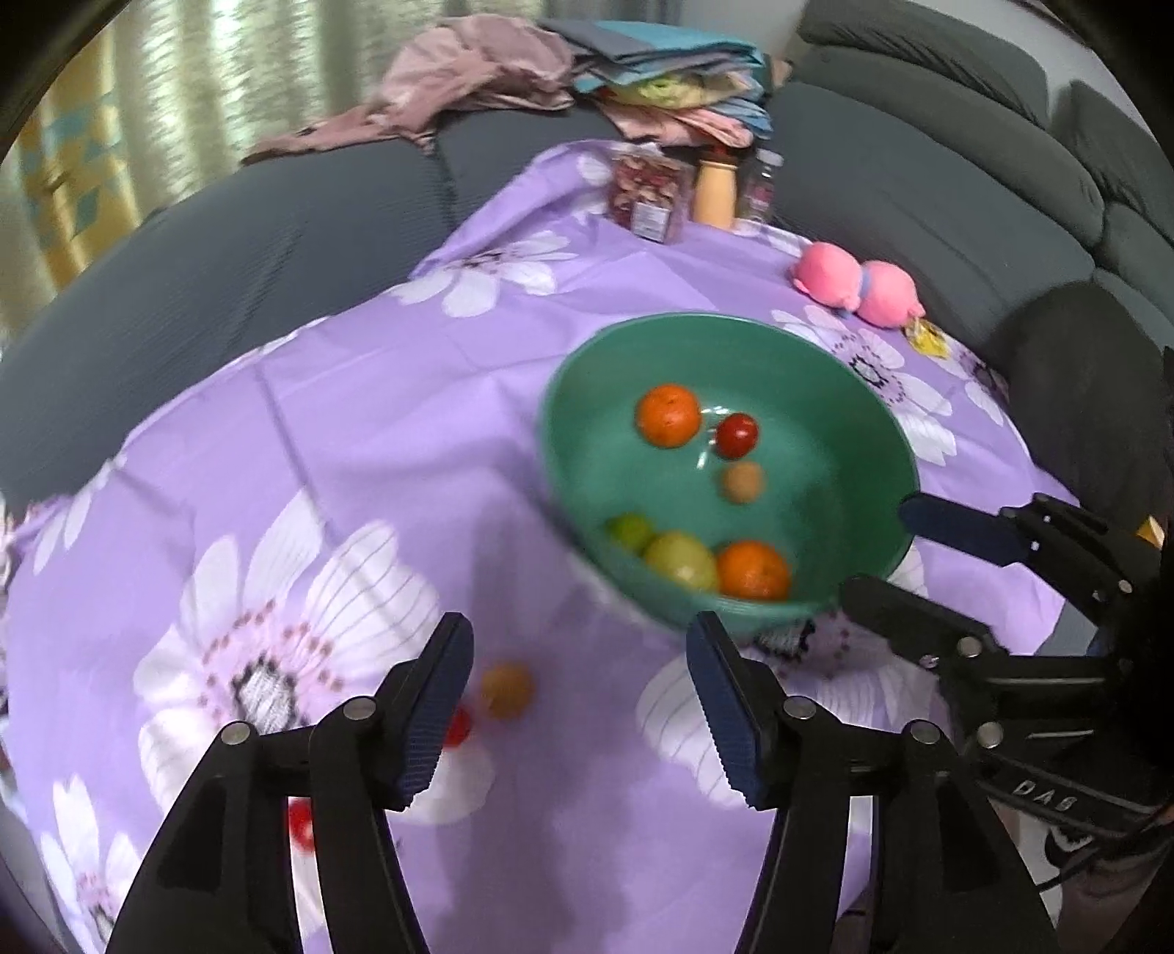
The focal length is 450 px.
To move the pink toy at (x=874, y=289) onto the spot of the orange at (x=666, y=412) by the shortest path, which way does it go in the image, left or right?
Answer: left
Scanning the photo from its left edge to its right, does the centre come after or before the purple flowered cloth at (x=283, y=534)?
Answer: after
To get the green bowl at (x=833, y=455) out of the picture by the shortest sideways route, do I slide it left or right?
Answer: right
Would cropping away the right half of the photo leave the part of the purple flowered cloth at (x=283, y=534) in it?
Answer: yes
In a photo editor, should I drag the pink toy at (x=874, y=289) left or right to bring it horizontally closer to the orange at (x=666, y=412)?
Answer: left
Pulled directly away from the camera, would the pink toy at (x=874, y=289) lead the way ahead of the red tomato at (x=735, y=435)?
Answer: yes
